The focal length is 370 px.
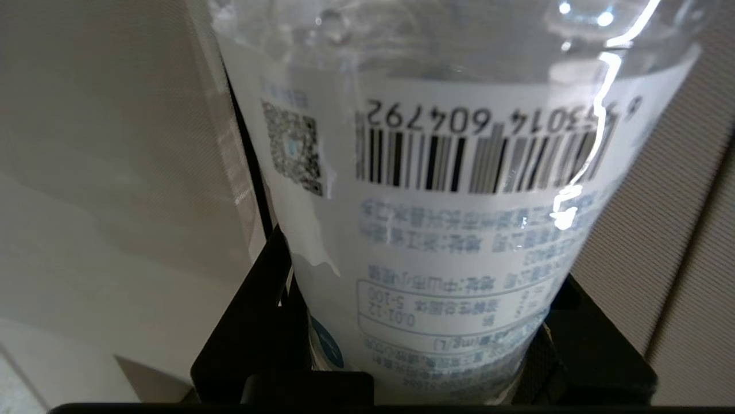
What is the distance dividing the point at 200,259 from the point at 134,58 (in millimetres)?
116

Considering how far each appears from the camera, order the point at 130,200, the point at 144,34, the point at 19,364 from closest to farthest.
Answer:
the point at 144,34 → the point at 130,200 → the point at 19,364

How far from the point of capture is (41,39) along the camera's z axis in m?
0.189

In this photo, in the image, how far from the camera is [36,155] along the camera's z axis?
242mm

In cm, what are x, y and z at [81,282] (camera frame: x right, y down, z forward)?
(-23.7, 5.7, 31.0)

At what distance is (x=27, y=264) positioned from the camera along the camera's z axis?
333 mm

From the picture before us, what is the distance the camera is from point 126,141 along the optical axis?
8.03 inches

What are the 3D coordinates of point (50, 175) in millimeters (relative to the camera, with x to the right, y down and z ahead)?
(-210, -26, 248)

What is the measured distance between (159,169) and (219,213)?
4.0 cm

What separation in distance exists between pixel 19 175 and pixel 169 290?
0.132 meters

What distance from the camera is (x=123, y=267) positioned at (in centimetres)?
27.4

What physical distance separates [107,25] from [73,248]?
193 mm

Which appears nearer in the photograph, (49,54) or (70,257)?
(49,54)

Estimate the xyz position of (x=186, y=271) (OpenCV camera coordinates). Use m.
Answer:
(-0.118, 0.038, 0.246)

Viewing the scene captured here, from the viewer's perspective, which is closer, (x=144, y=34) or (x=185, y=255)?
(x=144, y=34)

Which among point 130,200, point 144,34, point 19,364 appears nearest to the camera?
point 144,34

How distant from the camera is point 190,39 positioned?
15.9 centimetres

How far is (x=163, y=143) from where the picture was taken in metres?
0.194

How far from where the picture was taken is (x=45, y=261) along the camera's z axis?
31.6cm

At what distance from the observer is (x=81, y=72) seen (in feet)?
0.625

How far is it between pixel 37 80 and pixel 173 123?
92mm

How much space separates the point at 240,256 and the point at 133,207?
0.256 feet

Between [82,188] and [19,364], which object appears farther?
[19,364]
